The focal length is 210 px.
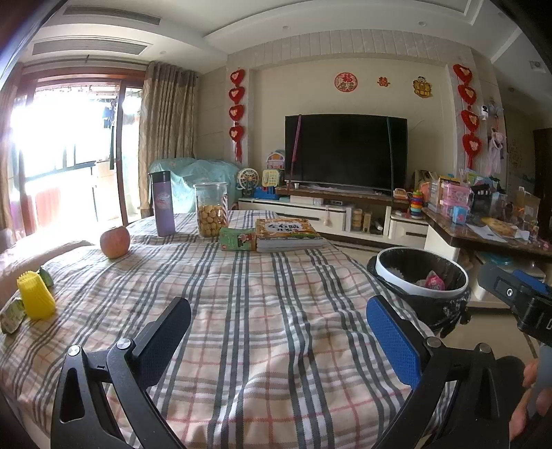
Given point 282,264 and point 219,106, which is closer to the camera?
point 282,264

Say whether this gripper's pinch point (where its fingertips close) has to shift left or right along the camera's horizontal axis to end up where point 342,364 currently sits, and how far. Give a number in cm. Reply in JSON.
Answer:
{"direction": "right", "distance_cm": 7.0}

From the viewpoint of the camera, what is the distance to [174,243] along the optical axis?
1.765 ft

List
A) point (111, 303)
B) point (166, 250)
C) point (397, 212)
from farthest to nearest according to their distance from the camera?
point (397, 212)
point (166, 250)
point (111, 303)

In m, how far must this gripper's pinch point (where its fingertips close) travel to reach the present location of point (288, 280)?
0.24

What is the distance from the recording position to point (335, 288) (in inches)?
13.32

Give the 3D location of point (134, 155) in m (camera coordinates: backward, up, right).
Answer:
(-2.056, 1.022, -1.796)

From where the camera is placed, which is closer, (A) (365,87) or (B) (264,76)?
(A) (365,87)

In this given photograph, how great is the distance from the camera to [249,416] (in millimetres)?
140

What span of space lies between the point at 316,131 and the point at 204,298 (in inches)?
76.43

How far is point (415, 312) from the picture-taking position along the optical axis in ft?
0.86

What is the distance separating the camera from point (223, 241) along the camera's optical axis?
487mm

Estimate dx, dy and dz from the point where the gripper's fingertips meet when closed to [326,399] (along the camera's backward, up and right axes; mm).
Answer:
(-27, -118, 46)

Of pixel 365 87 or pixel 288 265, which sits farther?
pixel 365 87

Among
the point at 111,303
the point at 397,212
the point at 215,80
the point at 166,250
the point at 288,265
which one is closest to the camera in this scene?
the point at 111,303

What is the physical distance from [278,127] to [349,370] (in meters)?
2.42

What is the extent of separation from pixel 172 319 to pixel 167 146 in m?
2.85

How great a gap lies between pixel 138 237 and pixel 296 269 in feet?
1.69

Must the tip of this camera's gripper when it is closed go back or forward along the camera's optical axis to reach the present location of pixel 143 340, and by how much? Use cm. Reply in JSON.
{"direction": "back", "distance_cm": 7.1}

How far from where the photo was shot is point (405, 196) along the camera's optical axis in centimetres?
158.4

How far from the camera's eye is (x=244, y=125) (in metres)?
2.22

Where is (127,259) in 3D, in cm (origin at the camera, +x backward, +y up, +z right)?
(-42.1, -5.0, -36.7)

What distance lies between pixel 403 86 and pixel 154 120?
2791 mm

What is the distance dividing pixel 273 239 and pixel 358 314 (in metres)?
0.27

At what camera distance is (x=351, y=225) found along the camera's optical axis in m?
1.83

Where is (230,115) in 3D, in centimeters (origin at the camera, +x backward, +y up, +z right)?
(-220.9, 146.4, -58.1)

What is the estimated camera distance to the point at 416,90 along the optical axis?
55.92 inches
